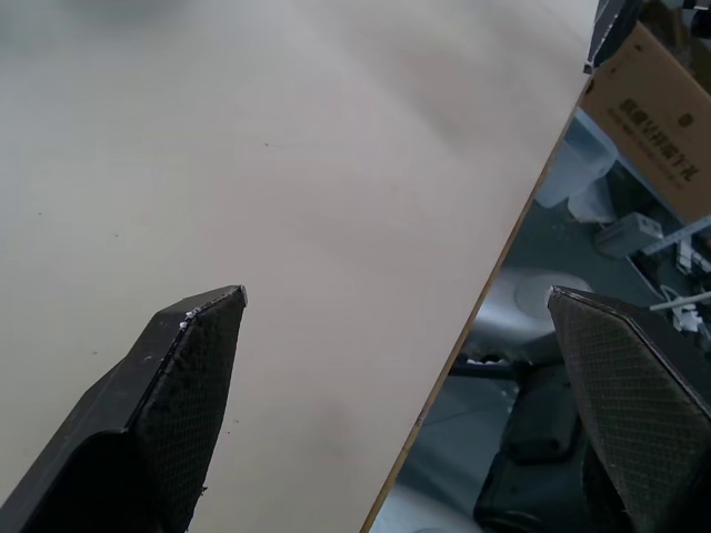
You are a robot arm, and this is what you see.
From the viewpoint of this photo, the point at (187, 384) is 0.07 meters away.
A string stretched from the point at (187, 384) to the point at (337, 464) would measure 0.06 meters.
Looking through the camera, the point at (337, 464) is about 0.11 meters away.
